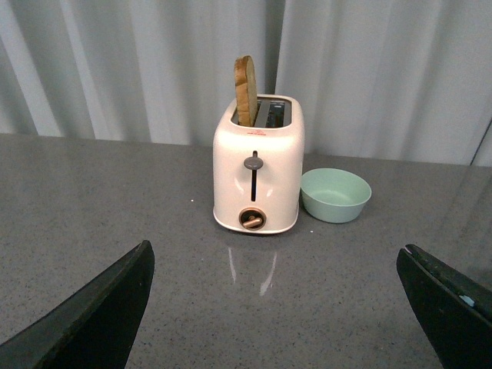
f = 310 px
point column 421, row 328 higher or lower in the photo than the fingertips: Lower.
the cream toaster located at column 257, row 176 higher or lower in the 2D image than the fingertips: Higher.
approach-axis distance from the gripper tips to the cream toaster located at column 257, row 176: 281 millimeters.
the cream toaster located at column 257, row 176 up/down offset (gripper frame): 119 millimeters down.
